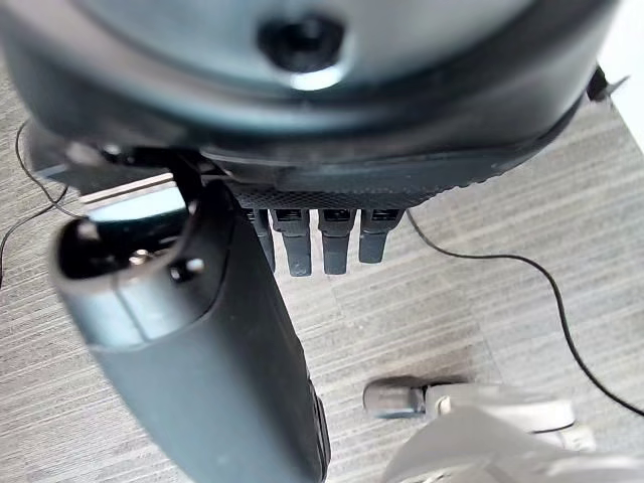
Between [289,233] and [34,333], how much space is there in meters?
0.93

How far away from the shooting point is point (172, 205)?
5.5 centimetres

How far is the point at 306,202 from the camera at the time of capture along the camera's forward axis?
0.09 metres

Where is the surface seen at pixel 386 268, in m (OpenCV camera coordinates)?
(0.131, 0.030, 0.619)

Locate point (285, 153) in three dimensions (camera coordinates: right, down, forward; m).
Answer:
(-0.007, -0.018, 0.054)

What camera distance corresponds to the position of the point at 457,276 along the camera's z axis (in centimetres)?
59.4

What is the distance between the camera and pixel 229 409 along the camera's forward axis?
0.215 feet

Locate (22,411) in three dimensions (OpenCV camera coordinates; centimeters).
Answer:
(-70.6, 36.9, 69.8)

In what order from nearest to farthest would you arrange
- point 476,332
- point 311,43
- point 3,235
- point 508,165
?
point 311,43, point 508,165, point 476,332, point 3,235

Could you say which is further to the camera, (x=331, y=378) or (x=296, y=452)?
(x=331, y=378)

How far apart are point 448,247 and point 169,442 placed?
0.61 m

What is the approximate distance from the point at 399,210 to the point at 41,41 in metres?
0.11

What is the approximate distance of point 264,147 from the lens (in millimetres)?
53

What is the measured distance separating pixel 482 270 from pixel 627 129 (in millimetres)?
422

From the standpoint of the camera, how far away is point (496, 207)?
0.60 m

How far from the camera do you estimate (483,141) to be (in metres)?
0.06

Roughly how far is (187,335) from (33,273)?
1.00 m

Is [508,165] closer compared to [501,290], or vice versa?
[508,165]

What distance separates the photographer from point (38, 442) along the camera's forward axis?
2.222 feet

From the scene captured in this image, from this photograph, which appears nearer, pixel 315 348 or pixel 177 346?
pixel 177 346

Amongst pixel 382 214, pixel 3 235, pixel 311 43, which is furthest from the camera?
pixel 3 235

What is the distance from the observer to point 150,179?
0.05 m

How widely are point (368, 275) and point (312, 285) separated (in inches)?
4.70
